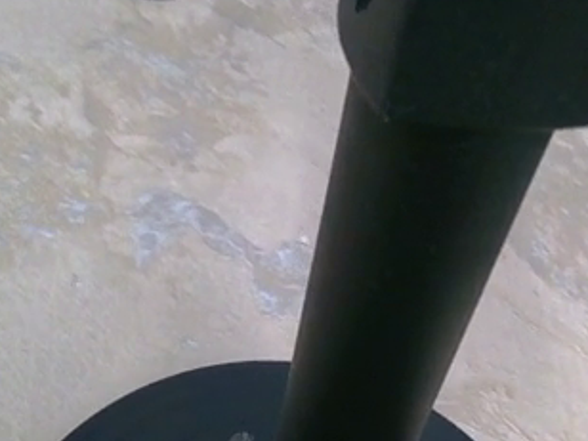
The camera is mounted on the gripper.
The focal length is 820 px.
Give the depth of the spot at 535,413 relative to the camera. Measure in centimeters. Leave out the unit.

23.1

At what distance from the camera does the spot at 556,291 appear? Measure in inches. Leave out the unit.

10.9

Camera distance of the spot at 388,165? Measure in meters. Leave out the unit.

0.071

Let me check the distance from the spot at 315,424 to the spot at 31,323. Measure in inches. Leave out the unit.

4.9

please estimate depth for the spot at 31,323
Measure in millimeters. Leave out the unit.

199

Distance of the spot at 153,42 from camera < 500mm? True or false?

true

